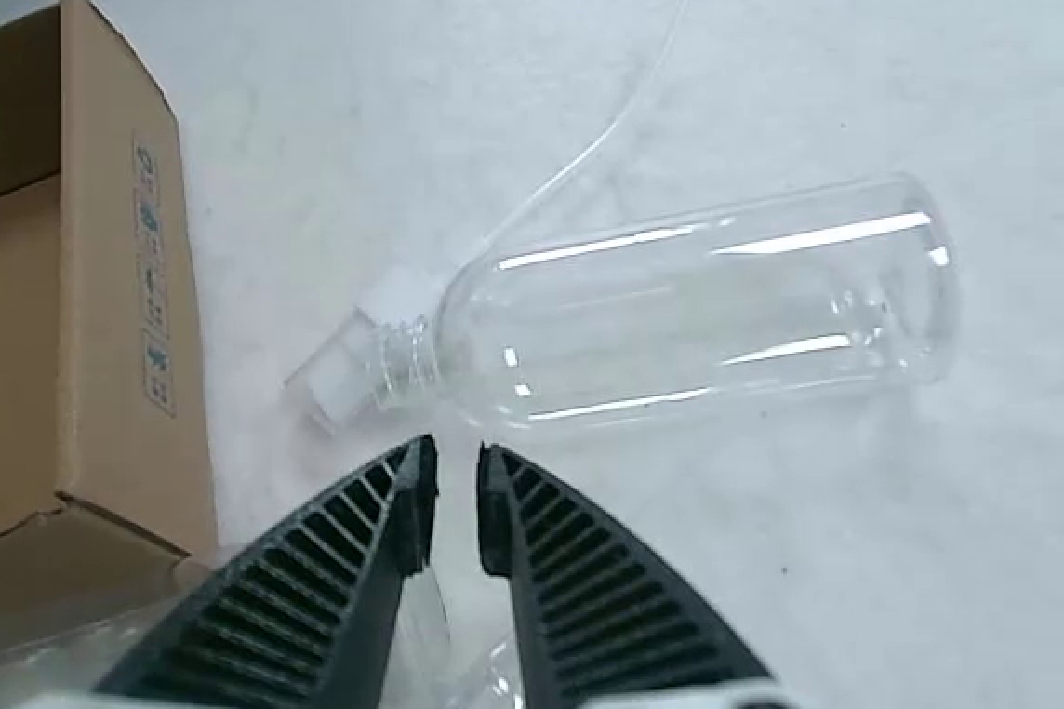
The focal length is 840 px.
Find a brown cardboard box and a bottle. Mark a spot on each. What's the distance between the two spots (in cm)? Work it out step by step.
Brown cardboard box: pixel (41, 447), depth ≈ 22.0 cm
Bottle: pixel (817, 289), depth ≈ 19.7 cm
Gap across the image ≈ 19.8 cm
Depth gap = 22.0 - 19.7 = 2.3 cm
Distance = sqrt(gap across the image^2 + depth gap^2) = sqrt(19.8^2 + 2.3^2) = 19.9 cm
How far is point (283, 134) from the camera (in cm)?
25.8
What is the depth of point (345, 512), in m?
0.116
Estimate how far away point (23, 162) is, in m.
0.262
